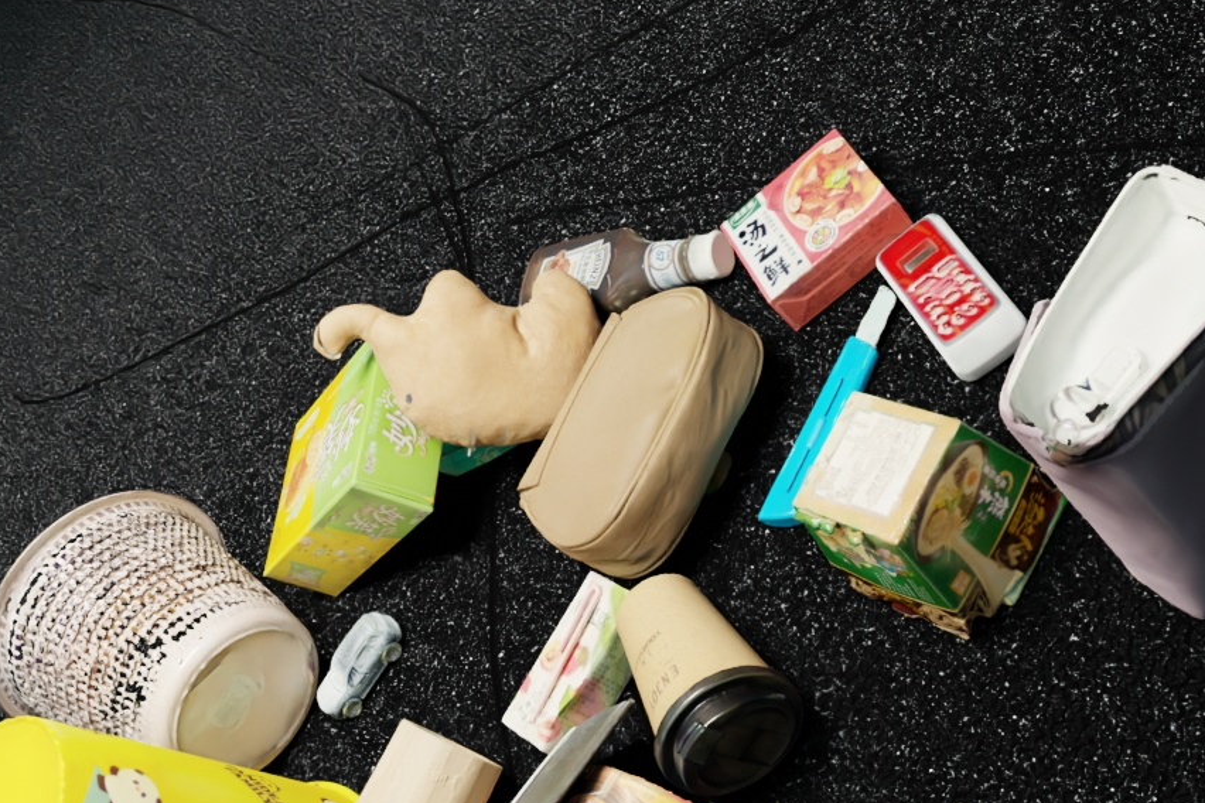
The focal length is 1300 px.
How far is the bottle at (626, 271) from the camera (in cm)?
105.7
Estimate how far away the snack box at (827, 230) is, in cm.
95.4
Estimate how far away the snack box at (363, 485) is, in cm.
107.7
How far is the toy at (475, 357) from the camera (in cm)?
99.6
